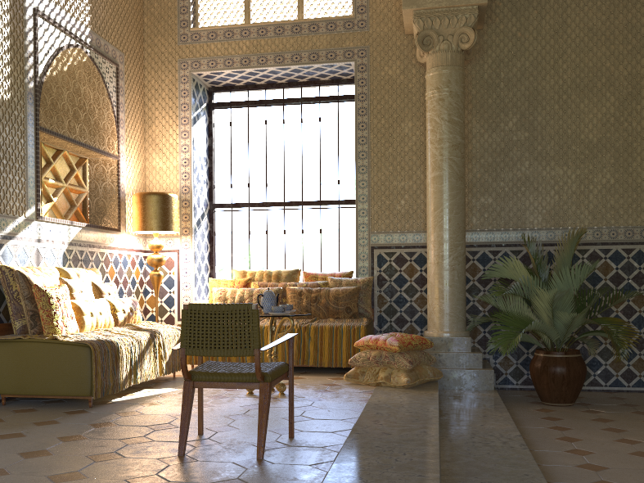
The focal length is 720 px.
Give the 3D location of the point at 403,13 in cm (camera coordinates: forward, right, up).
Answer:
(1109, 120, 338)

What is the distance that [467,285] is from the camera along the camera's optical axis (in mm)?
11656

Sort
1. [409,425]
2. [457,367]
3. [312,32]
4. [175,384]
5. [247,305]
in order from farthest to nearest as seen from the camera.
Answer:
[312,32], [457,367], [175,384], [409,425], [247,305]

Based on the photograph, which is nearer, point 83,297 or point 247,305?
point 247,305

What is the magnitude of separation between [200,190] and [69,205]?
2844mm

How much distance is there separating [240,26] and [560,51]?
5.19 meters

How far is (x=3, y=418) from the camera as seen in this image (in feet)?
23.5

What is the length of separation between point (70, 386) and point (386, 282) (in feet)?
18.7

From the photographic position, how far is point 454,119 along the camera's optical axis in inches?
431

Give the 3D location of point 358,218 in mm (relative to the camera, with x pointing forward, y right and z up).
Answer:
(11979, 601, 377)

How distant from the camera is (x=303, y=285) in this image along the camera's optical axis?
11577mm

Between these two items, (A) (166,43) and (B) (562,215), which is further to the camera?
(A) (166,43)

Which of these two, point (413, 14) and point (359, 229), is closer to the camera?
point (413, 14)

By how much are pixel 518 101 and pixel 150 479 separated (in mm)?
8900

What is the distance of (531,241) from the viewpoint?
10.6 meters

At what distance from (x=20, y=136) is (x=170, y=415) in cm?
400

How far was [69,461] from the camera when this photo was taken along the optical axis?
17.7ft

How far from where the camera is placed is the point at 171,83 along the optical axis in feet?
41.4

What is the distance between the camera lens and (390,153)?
1195cm

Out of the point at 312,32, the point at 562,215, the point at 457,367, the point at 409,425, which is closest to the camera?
the point at 409,425

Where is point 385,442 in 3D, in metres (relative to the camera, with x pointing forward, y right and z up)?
(6.09, 0.54, -1.71)

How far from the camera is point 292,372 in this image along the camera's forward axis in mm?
6271

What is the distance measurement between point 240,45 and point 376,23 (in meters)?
2.29
